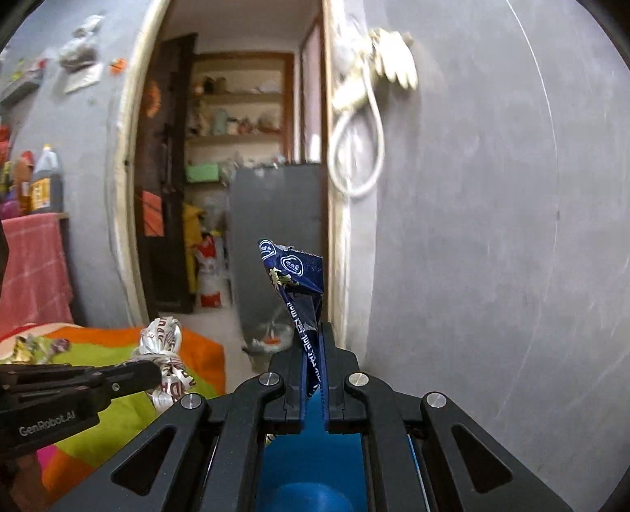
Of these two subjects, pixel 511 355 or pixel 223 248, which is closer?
pixel 511 355

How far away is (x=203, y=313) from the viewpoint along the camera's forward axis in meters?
1.489

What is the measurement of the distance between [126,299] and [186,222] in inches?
36.66

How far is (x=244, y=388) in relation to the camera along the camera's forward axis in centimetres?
7.1

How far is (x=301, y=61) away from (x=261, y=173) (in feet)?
4.501

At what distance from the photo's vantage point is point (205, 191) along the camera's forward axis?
169.5 cm

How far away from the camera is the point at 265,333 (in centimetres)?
105.9

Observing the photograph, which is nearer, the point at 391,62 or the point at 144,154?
the point at 391,62

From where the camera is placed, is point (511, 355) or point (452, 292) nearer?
point (511, 355)

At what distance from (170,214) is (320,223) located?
0.929 meters

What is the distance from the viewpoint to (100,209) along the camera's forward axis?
0.559m

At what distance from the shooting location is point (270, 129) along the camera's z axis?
1863 millimetres

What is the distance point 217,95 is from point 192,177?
0.741 m

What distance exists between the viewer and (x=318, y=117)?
1.379 metres

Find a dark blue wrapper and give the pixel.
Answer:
(293, 270)

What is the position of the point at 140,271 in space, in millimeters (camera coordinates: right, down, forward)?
(-588, 46, 697)

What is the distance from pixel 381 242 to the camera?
2.616 ft

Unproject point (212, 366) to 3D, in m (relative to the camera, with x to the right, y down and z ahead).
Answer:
(-0.158, 0.170, 0.337)
